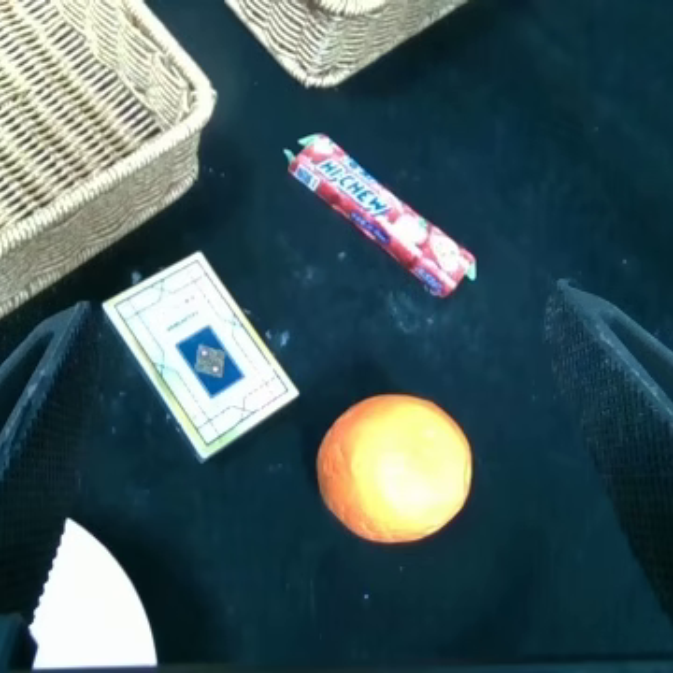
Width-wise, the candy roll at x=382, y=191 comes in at 30mm.
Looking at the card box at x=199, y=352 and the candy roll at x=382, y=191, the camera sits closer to the card box.
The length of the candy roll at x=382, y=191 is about 125mm.
